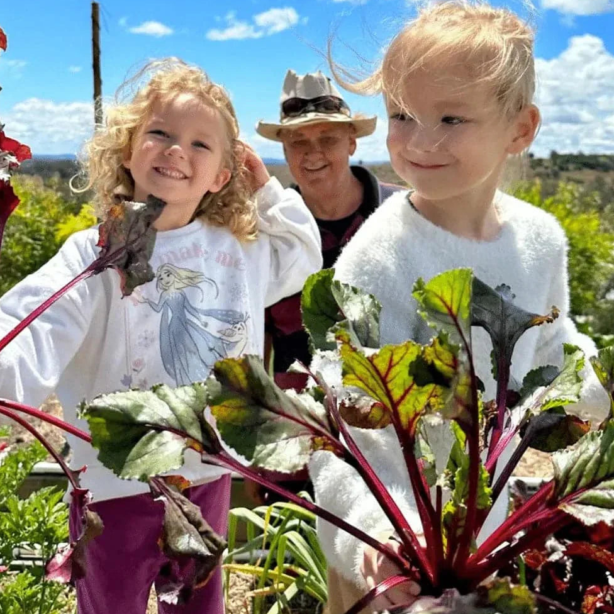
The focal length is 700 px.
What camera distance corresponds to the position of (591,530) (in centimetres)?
128

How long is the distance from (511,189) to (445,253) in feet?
1.40

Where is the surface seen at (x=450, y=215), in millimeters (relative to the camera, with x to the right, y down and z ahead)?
(278, -177, 1368)

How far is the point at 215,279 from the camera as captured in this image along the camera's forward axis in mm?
1699

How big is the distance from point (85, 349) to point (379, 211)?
73 cm

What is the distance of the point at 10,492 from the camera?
1917mm

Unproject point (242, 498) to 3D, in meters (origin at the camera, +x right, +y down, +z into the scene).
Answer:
(-0.26, 0.76, 2.79)

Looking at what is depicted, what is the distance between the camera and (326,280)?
0.83 m

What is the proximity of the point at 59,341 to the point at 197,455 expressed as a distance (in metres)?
0.38

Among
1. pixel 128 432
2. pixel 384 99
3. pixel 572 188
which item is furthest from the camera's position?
pixel 572 188

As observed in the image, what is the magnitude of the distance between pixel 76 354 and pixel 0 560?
0.62m

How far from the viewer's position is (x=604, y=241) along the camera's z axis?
568 centimetres

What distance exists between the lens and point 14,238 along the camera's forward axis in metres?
5.24

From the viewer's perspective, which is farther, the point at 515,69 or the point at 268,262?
the point at 268,262

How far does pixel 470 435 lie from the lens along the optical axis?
72cm

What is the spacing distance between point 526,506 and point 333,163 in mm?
2086

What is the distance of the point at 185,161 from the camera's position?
1.59 m

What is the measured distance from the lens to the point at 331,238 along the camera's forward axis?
2552 millimetres

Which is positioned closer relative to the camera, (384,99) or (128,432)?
(128,432)

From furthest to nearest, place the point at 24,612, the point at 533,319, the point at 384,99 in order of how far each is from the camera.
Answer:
the point at 24,612 > the point at 384,99 > the point at 533,319

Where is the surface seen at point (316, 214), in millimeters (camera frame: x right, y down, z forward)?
(35, -353, 2685)

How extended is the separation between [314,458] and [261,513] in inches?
52.3

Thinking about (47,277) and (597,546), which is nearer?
(597,546)
